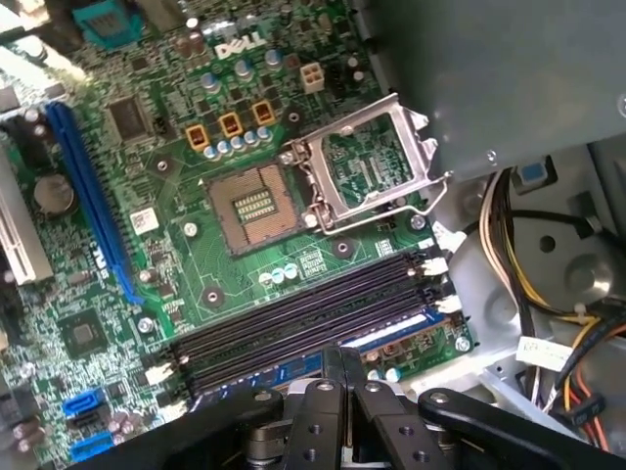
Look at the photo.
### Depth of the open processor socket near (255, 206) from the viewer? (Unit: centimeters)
20.6 cm

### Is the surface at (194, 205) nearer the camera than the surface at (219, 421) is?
no

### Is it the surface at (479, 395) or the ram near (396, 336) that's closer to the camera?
the ram near (396, 336)

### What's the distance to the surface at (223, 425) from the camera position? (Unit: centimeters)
9.3 cm

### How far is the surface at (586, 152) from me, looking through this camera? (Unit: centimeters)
22.4 cm

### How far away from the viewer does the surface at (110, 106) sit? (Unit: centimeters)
20.1 cm

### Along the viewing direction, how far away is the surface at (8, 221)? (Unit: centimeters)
18.8 cm

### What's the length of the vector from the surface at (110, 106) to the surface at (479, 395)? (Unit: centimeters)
25.7 cm

